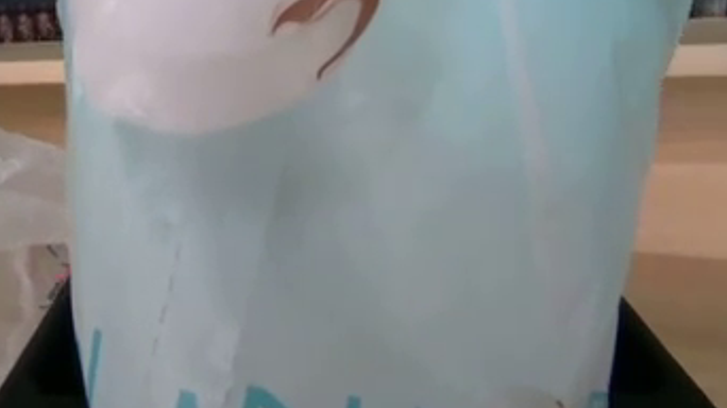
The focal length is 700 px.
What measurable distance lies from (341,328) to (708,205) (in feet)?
1.842

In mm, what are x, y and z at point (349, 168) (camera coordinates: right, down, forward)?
(-1, -3, 64)

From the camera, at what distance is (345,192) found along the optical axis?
0.065 m

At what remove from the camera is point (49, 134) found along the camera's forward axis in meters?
0.660

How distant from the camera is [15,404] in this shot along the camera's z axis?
76 millimetres

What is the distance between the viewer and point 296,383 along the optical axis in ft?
0.221

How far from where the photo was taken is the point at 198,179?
6.4 centimetres

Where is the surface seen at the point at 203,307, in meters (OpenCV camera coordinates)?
(-0.016, 0.010, 0.066)

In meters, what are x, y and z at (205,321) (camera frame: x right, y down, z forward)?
(-0.016, 0.012, 0.067)

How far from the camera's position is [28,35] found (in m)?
2.195

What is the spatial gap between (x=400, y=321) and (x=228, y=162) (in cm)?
2.2

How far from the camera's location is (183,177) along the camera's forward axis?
6.4cm

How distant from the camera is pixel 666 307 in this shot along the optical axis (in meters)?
0.509

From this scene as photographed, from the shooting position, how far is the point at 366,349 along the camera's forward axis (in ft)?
0.221
